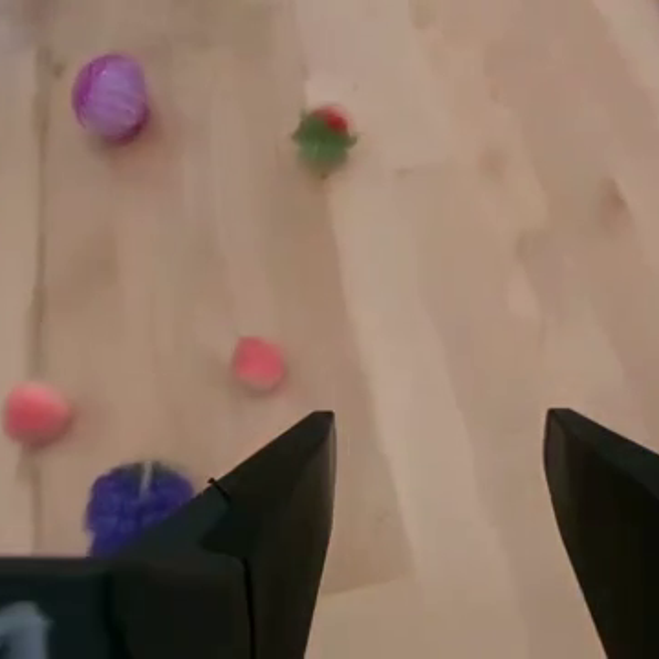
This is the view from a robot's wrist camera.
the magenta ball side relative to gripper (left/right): left
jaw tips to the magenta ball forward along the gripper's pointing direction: 0.325 m
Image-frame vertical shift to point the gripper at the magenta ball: up
